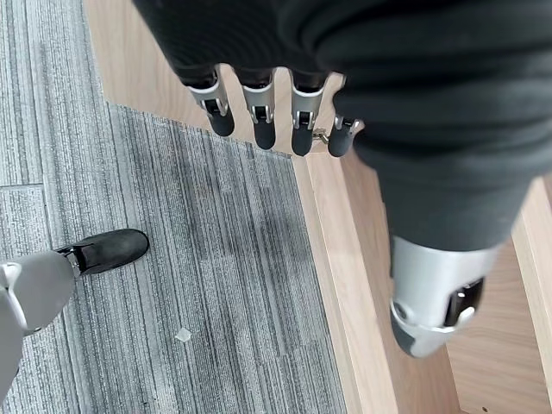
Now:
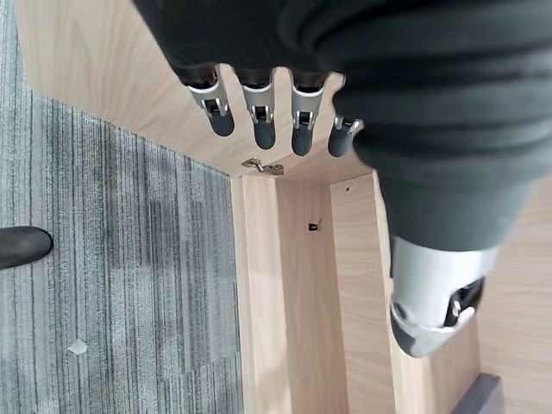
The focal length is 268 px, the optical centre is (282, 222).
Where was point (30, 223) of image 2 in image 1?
[127, 226]
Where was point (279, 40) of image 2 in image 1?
on the gripper
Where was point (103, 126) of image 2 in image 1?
[172, 127]
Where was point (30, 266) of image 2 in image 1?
[133, 264]
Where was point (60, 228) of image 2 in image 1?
[152, 227]
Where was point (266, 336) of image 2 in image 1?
[355, 316]
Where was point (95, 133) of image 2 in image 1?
[166, 135]
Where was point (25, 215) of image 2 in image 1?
[122, 218]
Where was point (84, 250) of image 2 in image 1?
[175, 245]
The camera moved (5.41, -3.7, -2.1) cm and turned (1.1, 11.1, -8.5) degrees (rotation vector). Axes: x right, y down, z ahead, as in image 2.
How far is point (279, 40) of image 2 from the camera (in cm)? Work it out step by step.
In image 1: it moves with the camera, so can't triangulate
Depth by eye ≈ 6.5 cm
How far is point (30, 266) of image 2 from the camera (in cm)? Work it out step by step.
In image 1: (133, 264)
Lens distortion: small
Without the rotation = (133, 264) rotated by (-1.1, -11.1, 8.5) degrees = (49, 246)
Parallax in y = 246 - 266 = -20 px
Pixels from centre = 246 - 222 = 24 px
Depth = (focal length * move down - pixels from centre * move ahead) / parallax = (268 * (-3.7) - 24 * (-2.1)) / (-20) = (-991.6 - (-50.4)) / (-20) = -941.2 / (-20) = 47.1 cm
